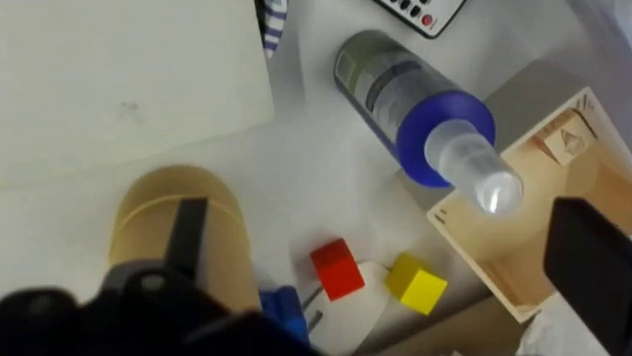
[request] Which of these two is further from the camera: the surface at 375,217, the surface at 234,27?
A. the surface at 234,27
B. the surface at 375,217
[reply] B
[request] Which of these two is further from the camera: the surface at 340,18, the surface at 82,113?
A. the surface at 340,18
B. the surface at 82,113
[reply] A
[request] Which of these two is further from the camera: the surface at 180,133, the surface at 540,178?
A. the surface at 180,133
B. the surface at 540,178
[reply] B
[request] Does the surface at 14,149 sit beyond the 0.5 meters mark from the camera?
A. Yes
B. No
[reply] B
